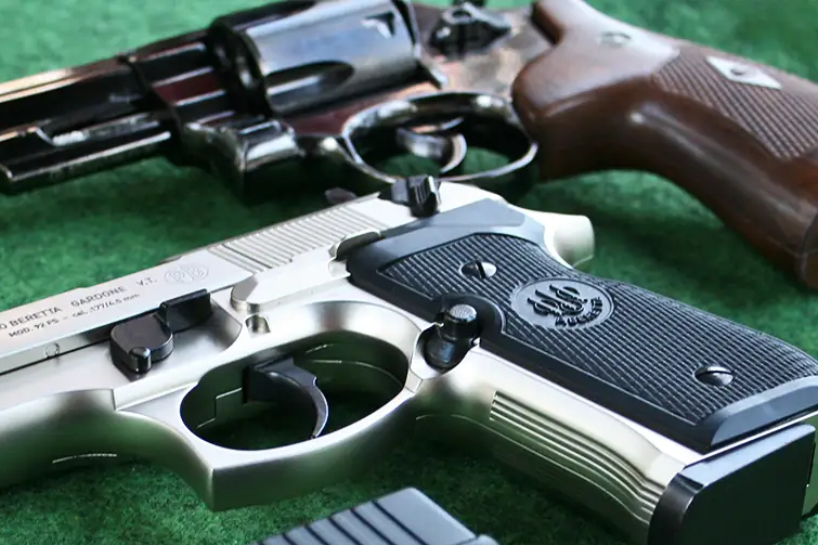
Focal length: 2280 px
Tip to tip, the takedown lever at (157, 331) measures about 0.024 metres.
Seen from the camera, the takedown lever at (157, 331) lies at a depth of 0.471 metres.
